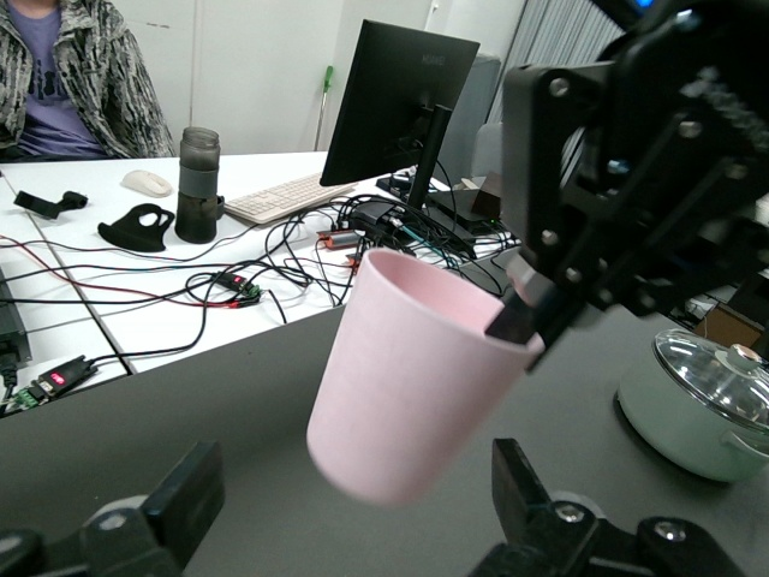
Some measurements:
The cup at (415, 375) closer than 4 inches to the fingertips? Reply YES or NO. -> YES.
